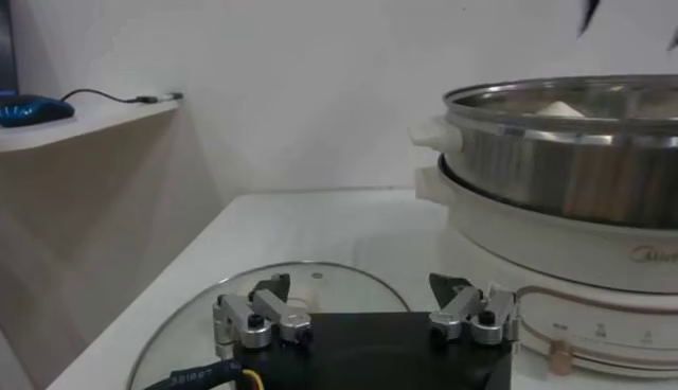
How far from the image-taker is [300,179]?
2.425ft

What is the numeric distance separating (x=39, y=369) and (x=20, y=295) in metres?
0.280

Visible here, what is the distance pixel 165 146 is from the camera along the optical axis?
2.435 ft

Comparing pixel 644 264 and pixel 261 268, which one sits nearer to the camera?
pixel 644 264

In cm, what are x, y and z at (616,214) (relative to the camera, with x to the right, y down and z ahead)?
(18.7, 1.1, 23.5)

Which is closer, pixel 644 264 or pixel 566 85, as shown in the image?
pixel 644 264

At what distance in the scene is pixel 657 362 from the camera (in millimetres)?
270

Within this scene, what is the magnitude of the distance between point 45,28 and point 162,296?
2.062 ft

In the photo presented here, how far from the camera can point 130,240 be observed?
84.0 cm

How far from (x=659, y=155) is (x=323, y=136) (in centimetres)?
54.9

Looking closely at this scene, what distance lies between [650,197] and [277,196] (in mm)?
610

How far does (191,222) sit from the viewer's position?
80.4 centimetres

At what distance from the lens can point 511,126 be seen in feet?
0.864

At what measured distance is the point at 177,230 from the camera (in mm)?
816

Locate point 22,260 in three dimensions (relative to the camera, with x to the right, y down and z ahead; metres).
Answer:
(-0.833, 0.161, 0.898)

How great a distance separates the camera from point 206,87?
0.689 m

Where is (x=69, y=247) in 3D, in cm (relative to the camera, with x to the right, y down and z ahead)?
(-68.8, 12.3, 86.8)

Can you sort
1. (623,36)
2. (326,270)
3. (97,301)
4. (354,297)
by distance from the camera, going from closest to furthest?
(354,297) < (326,270) < (623,36) < (97,301)

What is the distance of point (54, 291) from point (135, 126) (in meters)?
0.563

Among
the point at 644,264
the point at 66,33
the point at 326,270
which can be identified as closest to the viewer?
the point at 644,264

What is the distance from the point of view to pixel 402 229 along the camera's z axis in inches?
22.13

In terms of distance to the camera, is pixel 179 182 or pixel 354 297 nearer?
pixel 354 297

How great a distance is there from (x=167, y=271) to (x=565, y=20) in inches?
29.31
